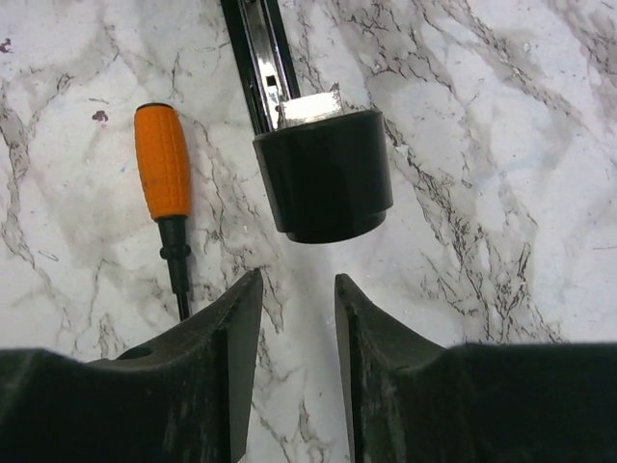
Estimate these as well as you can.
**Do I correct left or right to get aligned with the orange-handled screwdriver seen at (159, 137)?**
Hmm, left.

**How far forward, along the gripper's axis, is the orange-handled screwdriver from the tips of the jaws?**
9.1 cm more.

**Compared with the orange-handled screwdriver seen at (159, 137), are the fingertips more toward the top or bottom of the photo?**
The fingertips are closer to the bottom edge than the orange-handled screwdriver seen at (159, 137).

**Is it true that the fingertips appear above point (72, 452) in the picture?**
Yes.

